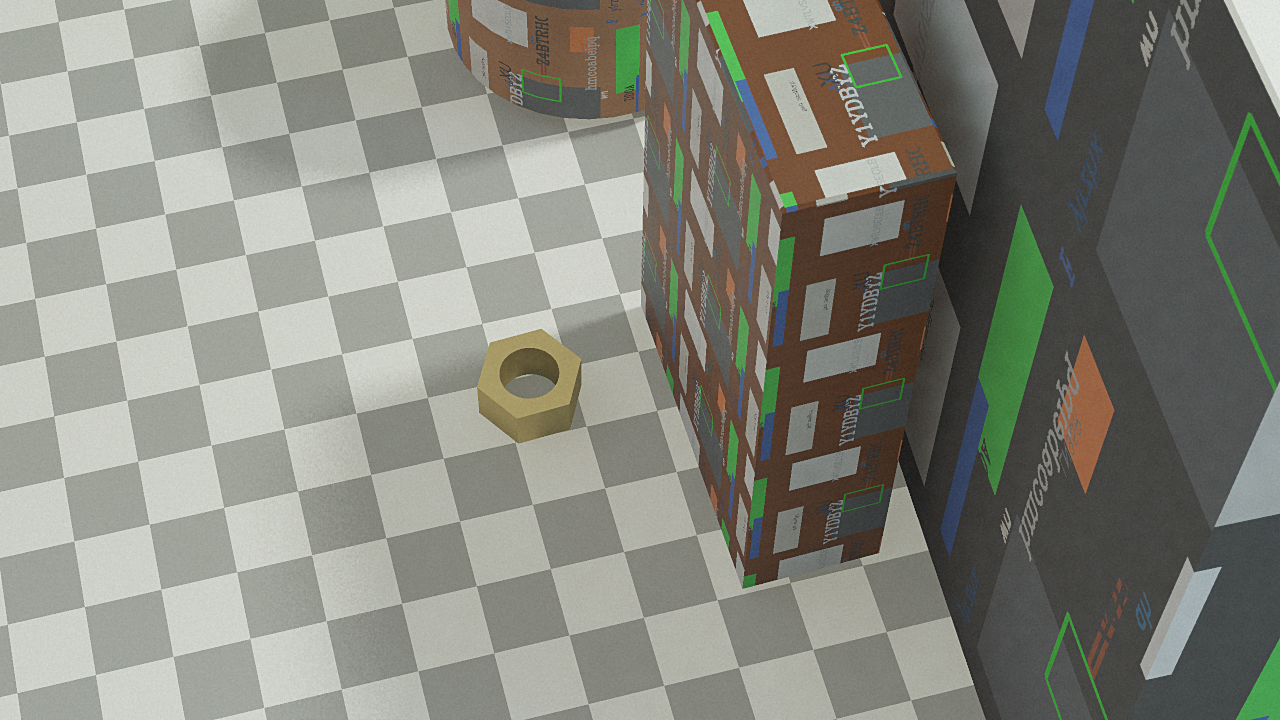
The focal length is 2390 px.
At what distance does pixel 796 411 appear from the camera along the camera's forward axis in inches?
22.02

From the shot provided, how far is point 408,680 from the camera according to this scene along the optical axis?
0.616 m

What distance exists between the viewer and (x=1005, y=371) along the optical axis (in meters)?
0.534

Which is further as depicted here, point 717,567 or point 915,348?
point 717,567

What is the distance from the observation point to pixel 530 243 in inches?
27.18

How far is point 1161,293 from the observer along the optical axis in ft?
1.405

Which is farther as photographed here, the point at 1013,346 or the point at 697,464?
the point at 697,464

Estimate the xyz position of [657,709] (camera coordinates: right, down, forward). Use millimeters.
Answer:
(4, 90, 612)

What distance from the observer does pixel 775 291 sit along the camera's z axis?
0.513 metres

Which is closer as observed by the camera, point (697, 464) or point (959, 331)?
point (959, 331)

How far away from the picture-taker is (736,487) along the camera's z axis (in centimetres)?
60.5

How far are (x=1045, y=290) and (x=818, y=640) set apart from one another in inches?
6.31

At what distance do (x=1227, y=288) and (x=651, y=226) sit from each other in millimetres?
256

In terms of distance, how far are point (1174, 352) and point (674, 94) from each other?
0.174m

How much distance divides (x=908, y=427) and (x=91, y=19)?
11.29 inches

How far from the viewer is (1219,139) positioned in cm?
38.9

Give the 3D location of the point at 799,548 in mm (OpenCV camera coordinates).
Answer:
(41, 49, 620)
